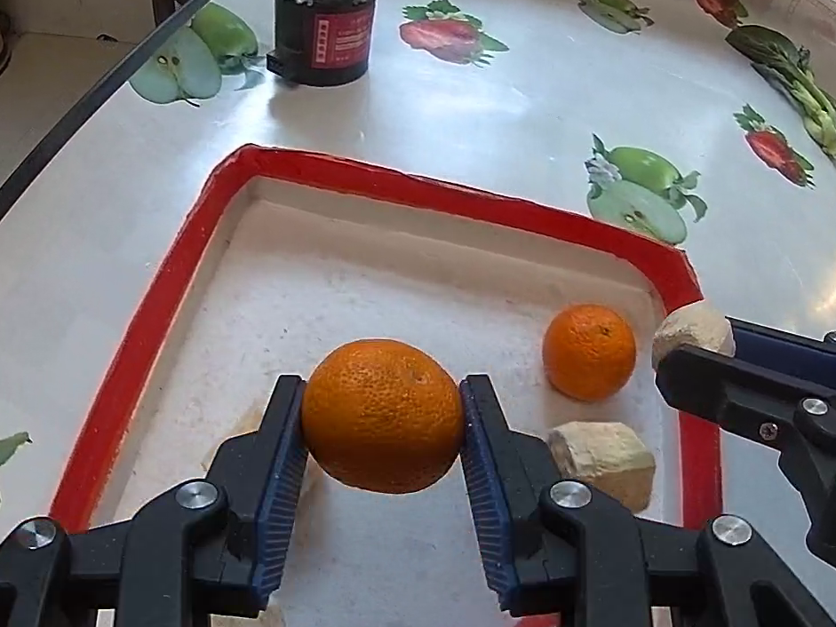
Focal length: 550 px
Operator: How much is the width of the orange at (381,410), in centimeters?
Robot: It's about 3.3 centimeters across.
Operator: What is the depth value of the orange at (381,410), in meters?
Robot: It's 0.103 meters away.
